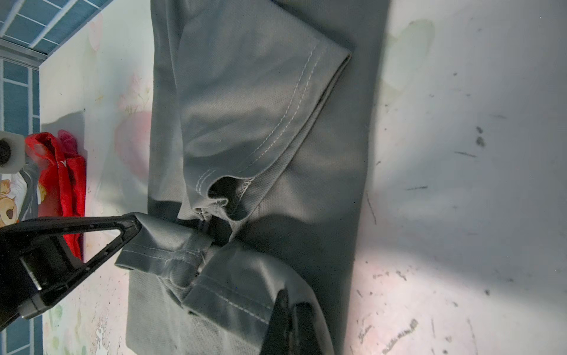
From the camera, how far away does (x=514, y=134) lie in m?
0.088

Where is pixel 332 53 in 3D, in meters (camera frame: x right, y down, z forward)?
(0.025, -0.069, 0.113)

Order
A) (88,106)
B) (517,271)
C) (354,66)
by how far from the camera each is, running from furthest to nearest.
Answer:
(88,106), (354,66), (517,271)

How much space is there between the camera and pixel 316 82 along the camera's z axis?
11.7 cm

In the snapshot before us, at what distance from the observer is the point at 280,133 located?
12.6cm

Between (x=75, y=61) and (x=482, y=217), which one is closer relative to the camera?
(x=482, y=217)

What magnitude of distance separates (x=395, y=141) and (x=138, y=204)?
27.9cm

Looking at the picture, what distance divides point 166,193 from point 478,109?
0.784 feet

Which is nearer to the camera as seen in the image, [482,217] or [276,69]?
[482,217]

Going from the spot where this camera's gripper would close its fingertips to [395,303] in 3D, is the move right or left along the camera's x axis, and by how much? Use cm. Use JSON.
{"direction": "right", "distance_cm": 6.1}

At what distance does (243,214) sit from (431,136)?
11.8 centimetres

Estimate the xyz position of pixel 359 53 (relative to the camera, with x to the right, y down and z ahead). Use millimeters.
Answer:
(42, -72, 117)

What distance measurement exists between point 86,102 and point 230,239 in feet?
1.192

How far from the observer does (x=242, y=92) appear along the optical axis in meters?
0.134

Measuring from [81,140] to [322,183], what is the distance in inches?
16.73

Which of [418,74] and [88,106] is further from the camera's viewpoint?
[88,106]

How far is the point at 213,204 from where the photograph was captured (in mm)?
138

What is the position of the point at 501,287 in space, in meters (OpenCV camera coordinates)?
(0.098, 0.044, 0.091)

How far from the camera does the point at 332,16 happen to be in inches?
4.82

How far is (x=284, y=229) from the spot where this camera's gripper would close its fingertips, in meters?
0.046

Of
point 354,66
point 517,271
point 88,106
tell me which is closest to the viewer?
point 517,271

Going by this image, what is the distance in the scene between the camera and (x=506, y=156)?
0.090 m

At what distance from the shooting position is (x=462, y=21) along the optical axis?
9.7 centimetres

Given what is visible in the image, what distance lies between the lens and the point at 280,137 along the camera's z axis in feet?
0.414

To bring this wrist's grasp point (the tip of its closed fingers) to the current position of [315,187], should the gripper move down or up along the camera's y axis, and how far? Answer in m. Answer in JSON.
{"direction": "up", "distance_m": 0.048}

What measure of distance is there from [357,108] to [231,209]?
0.331ft

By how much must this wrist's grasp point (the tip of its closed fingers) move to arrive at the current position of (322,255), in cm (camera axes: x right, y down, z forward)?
(2.3, -0.8, 3.2)
